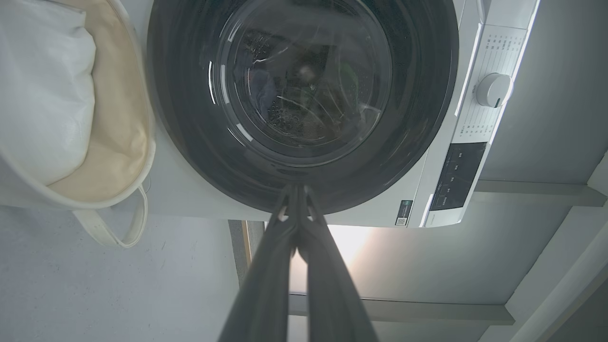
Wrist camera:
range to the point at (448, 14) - 0.29 metres
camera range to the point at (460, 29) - 0.31 metres
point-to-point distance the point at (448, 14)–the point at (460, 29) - 0.04 metres
